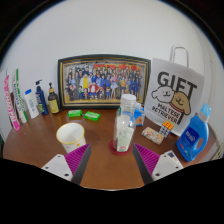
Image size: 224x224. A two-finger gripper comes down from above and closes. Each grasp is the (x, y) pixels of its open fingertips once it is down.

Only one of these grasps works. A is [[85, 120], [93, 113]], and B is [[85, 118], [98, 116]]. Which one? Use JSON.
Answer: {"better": "A", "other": "too_narrow"}

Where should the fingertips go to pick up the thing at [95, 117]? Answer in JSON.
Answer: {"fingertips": [[83, 117], [99, 119]]}

